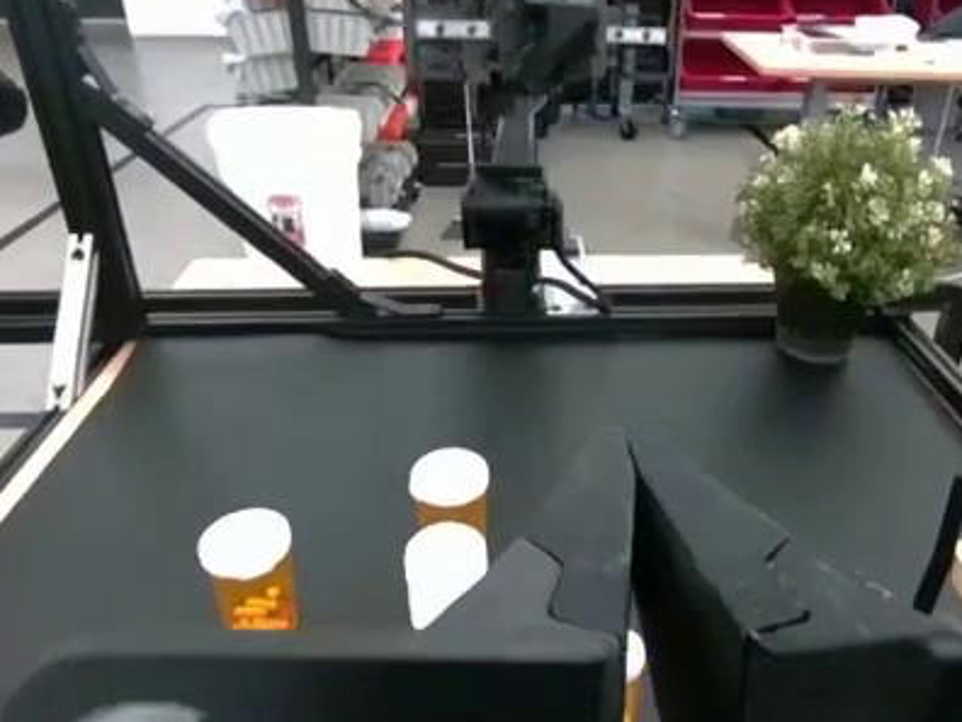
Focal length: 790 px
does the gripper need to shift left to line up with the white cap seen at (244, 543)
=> yes
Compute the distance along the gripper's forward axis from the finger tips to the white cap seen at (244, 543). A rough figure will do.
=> About 25 cm, forward only.
